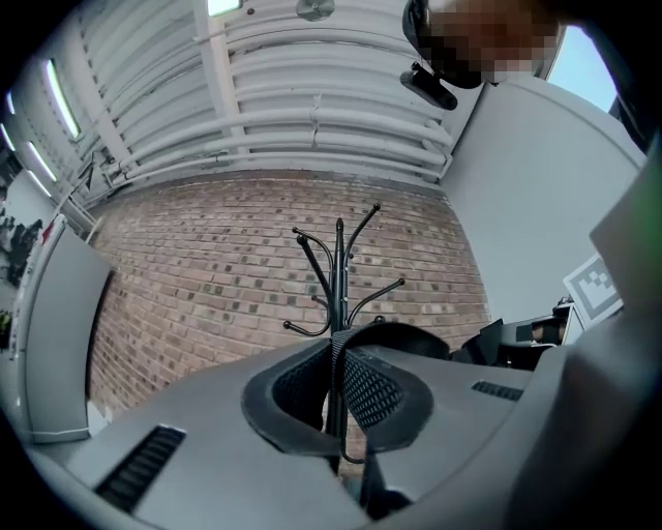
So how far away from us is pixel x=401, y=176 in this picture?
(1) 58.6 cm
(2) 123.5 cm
(2)
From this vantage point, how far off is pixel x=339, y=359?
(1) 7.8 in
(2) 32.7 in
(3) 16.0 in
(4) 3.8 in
(4)
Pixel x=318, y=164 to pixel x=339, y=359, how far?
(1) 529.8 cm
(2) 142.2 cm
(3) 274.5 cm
(2)
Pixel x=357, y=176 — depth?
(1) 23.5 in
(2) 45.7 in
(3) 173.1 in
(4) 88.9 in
(2)
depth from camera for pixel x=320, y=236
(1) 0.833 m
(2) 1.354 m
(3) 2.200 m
(1)
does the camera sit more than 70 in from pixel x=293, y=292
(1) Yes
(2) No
(2)
